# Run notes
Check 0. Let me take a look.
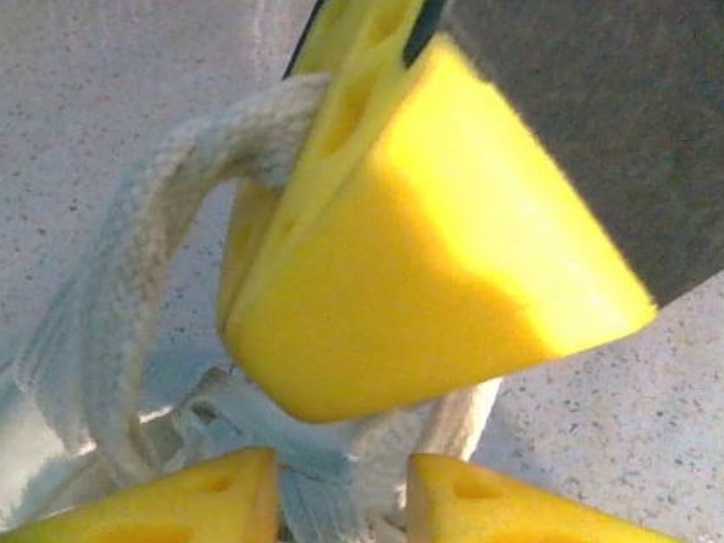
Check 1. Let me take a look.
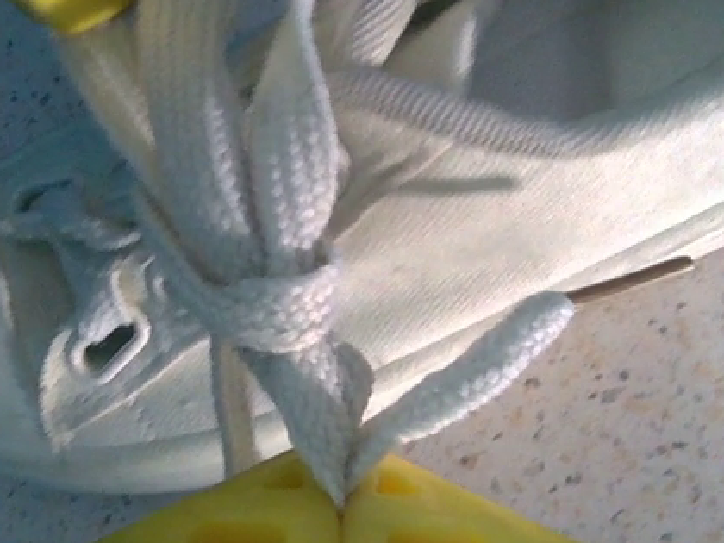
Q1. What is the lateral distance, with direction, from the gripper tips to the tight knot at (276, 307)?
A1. 0.7 centimeters left.

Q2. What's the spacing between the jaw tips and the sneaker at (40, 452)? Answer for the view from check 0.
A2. 9.6 centimeters.

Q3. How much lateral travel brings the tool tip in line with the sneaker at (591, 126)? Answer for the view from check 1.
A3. 3.6 centimeters right.

